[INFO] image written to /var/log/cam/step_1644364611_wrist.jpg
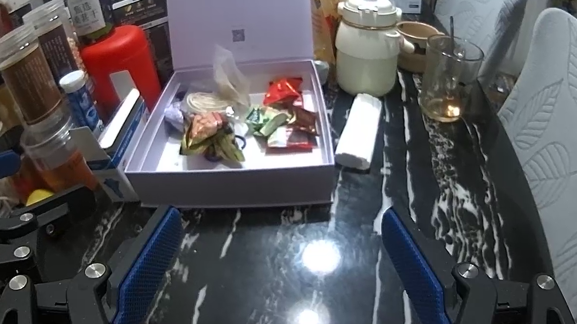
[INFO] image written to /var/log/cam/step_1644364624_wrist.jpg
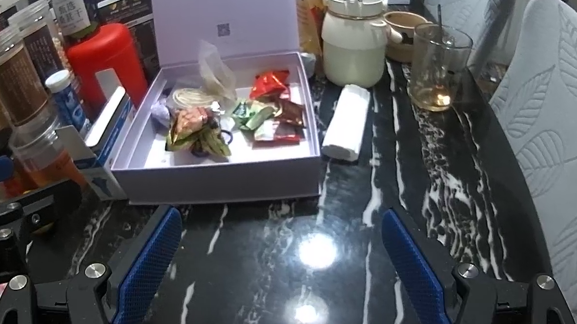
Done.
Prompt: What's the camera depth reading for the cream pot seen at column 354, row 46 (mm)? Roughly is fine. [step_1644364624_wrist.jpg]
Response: 395 mm.

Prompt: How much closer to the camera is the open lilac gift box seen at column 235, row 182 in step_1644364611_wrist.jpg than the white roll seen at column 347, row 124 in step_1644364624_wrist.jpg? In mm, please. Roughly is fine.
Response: 73 mm.

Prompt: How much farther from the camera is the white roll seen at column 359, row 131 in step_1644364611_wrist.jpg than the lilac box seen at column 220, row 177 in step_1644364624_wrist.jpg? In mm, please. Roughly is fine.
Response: 81 mm.

